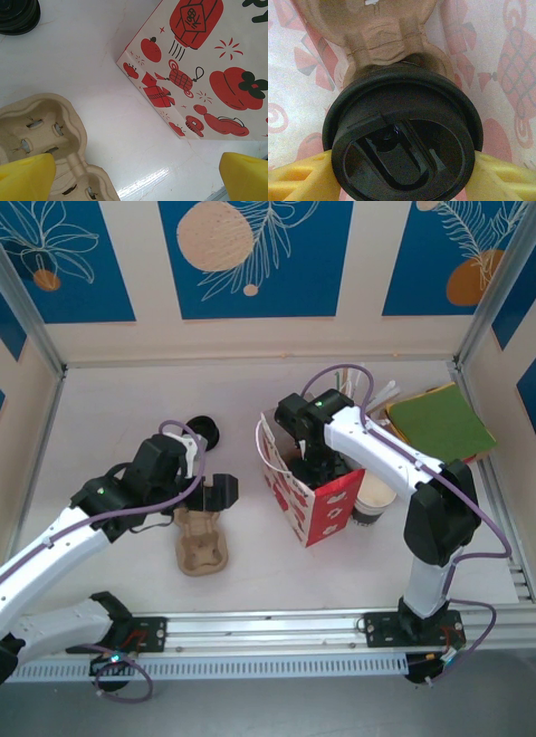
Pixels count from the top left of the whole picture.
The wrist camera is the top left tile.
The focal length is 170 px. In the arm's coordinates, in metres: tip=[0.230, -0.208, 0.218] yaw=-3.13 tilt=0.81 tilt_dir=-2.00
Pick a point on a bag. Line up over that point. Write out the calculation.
Bag: pixel (201, 62)
Going straight down, the gripper lands at: (87, 150)
Gap right in the image ≈ 0.088 m
Gap up in the image ≈ 0.093 m
Image right, in the arm's axes = (cos(yaw), sin(yaw)) = (cos(-3.13), sin(-3.13)) = (-1.000, -0.012)
Image up, in the arm's axes = (-sin(yaw), cos(yaw)) = (0.012, -1.000)
Move = gap right × image right + gap up × image up = 0.088 × (-1.000, -0.012) + 0.093 × (0.012, -1.000) = (-0.087, -0.094) m
New position = tip + move = (0.230, -0.208) + (-0.087, -0.094) = (0.143, -0.302) m
Distance to move = √((-0.087)² + (-0.094)²) = 0.128 m
Lined up to begin with (within 0.02 m)? 0.128 ≥ 0.02, so no
